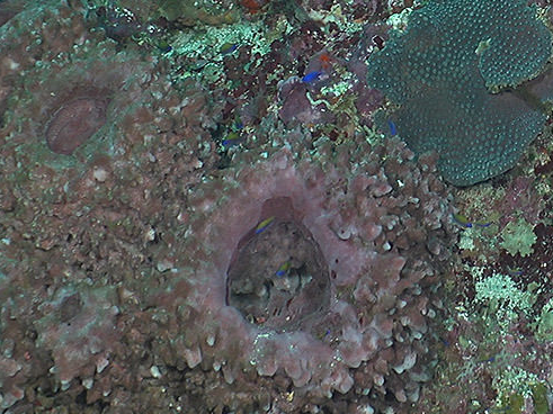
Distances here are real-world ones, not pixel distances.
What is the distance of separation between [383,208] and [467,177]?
844 mm

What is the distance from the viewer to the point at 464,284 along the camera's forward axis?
391 cm

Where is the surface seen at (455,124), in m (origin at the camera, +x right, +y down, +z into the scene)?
(1.10, -0.51, 4.05)

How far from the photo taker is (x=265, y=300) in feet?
12.1

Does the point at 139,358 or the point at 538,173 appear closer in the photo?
the point at 139,358

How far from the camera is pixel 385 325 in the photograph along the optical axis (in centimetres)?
328

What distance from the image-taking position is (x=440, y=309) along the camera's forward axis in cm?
368

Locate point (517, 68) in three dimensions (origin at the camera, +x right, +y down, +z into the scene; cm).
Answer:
(145, -85, 399)

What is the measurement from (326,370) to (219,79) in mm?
2275

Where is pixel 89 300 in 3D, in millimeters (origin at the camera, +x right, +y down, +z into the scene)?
(-962, 480, 3311)

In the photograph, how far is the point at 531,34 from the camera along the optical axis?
4031 millimetres

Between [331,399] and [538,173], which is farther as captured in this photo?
[538,173]

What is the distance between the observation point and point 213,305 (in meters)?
3.24

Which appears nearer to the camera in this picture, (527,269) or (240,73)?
(527,269)

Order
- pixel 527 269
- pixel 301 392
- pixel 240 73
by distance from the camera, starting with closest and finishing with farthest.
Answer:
pixel 301 392 < pixel 527 269 < pixel 240 73

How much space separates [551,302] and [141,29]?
350cm

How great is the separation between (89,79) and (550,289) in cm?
288

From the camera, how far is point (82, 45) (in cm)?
376

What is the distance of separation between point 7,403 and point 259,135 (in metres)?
1.91

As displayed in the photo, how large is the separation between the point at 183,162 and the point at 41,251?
91 cm

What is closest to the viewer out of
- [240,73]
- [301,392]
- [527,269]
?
[301,392]

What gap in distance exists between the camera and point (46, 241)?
350 centimetres

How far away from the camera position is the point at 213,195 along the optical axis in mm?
3416
